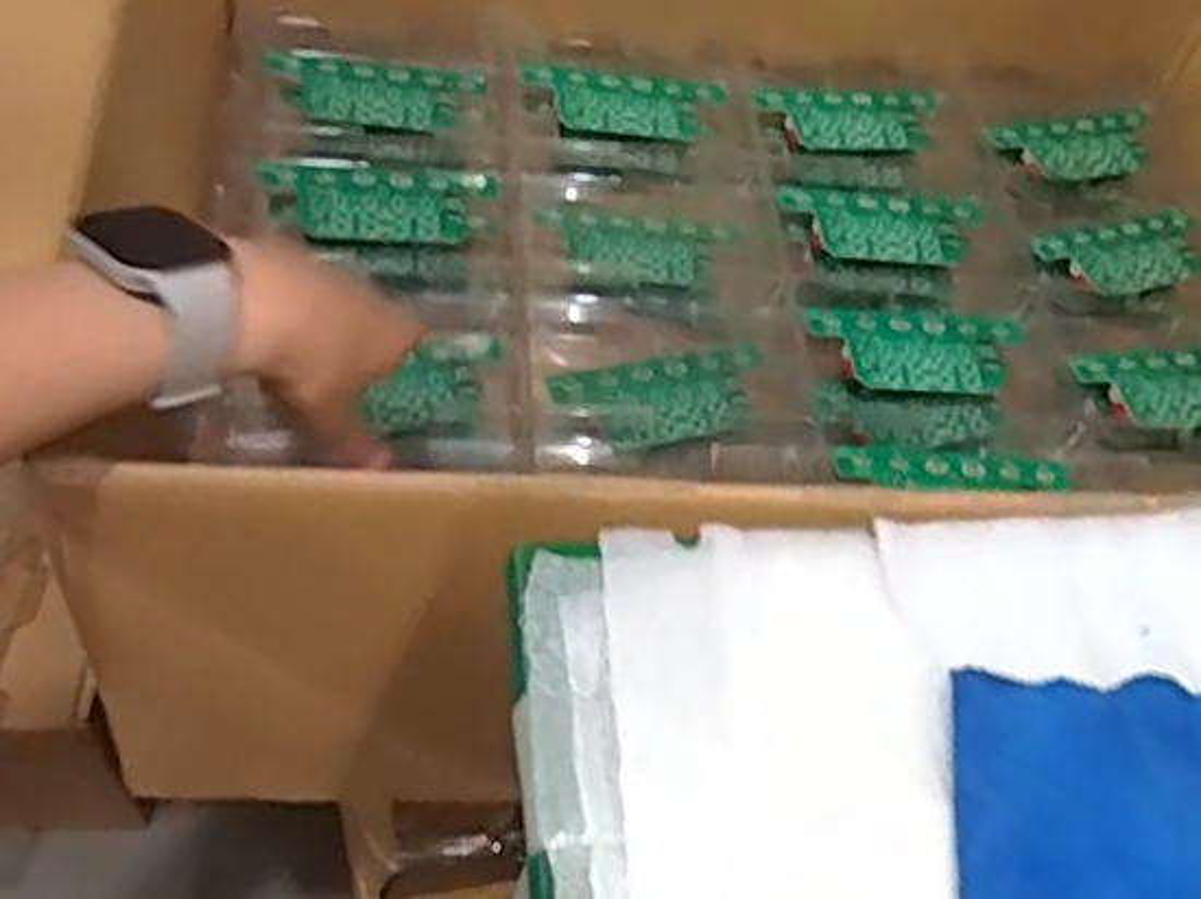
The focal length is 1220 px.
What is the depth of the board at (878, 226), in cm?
77.2
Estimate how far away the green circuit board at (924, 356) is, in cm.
72.0
